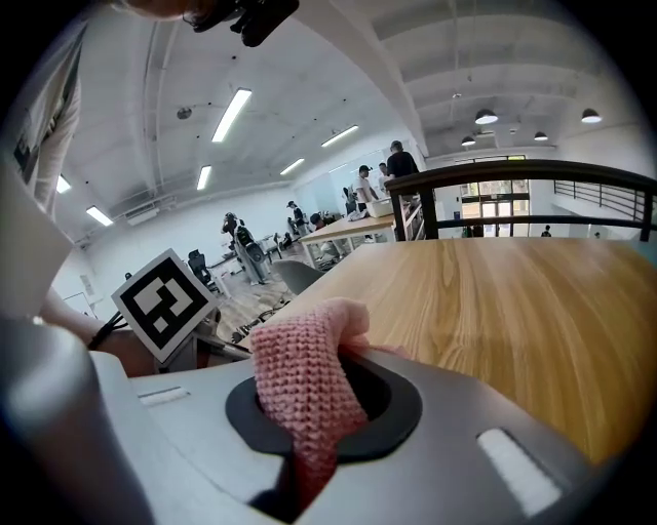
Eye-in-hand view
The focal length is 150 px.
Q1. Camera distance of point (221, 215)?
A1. 454.9 centimetres

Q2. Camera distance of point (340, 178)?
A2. 516.9 centimetres

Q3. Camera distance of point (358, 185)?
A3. 301.4 centimetres

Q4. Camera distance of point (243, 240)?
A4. 291.3 centimetres

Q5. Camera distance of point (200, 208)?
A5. 409.1 centimetres

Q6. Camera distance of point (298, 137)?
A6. 420.4 centimetres

